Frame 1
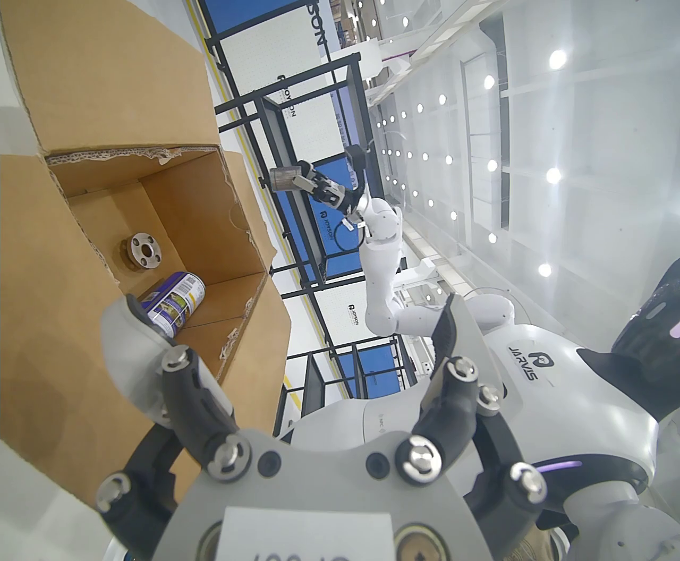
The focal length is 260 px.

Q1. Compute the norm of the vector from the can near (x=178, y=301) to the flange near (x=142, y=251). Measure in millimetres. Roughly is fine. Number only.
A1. 103

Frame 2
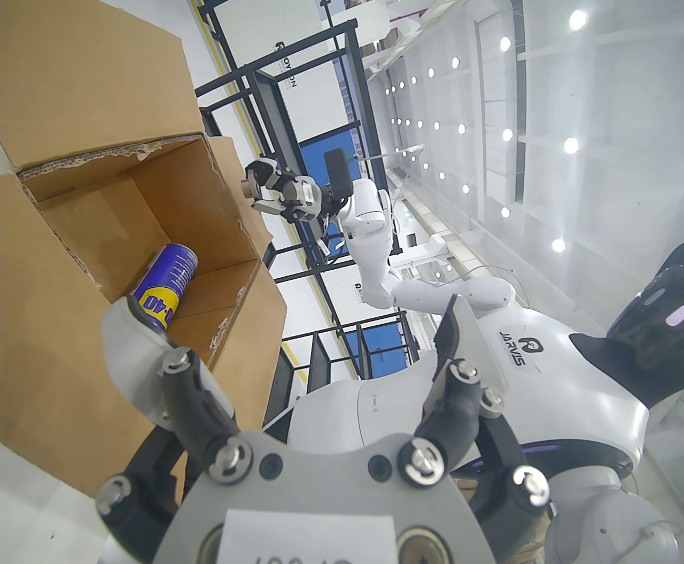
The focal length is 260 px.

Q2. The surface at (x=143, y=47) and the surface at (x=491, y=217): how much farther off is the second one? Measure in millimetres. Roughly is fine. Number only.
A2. 4910

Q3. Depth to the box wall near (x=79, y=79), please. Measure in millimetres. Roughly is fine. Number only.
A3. 181

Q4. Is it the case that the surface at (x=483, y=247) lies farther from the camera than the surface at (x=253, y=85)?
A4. yes

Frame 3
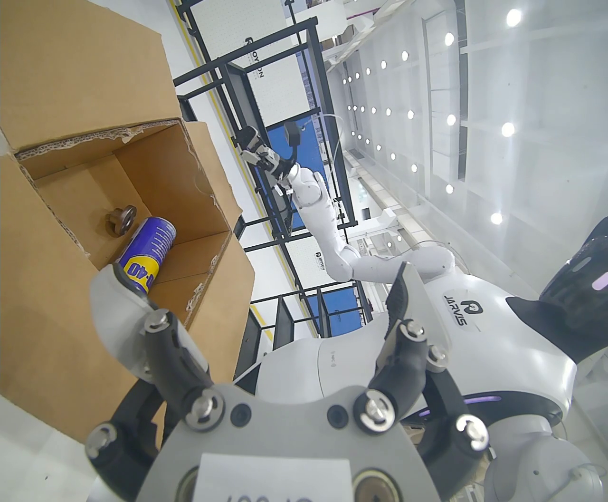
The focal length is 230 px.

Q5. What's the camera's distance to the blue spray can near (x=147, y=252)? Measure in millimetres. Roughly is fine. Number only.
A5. 371

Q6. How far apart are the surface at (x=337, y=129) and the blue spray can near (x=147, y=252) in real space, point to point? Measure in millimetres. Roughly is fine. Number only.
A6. 805

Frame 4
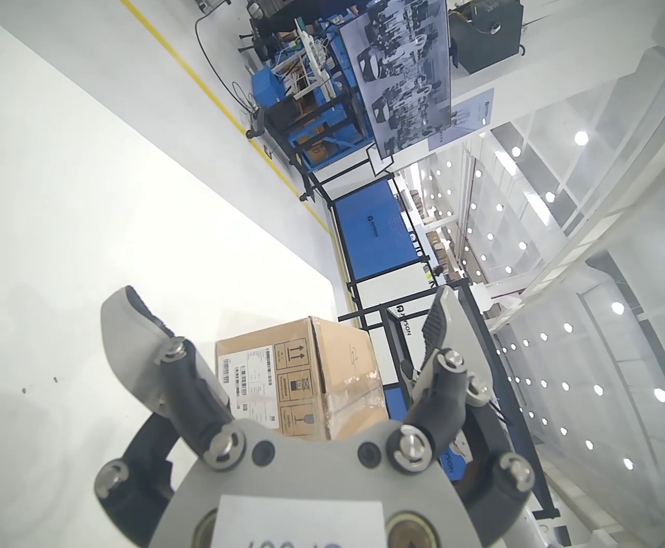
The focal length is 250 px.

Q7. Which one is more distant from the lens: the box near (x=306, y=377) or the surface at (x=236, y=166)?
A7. surface at (x=236, y=166)

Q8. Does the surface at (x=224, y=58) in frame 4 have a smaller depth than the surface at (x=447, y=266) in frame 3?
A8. no

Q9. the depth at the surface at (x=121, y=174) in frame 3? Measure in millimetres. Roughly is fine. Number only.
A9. 424

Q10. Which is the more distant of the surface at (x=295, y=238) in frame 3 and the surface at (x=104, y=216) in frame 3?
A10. surface at (x=295, y=238) in frame 3

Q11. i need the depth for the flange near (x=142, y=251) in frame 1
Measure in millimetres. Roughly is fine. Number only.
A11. 379

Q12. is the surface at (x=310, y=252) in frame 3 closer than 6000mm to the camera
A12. yes

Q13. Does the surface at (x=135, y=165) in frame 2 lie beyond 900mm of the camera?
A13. no

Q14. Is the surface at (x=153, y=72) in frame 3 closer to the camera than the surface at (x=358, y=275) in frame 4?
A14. yes

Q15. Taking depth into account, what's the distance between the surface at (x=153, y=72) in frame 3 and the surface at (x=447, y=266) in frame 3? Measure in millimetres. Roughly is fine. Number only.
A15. 683

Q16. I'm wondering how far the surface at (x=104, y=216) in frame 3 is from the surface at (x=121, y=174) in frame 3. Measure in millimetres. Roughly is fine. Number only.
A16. 103

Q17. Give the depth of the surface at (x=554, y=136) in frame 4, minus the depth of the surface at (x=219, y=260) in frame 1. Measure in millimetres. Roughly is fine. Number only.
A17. 3050

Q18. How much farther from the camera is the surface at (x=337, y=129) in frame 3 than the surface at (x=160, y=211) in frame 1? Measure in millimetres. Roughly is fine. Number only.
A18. 424

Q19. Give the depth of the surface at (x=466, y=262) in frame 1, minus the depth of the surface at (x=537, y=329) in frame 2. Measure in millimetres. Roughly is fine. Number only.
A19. 5280

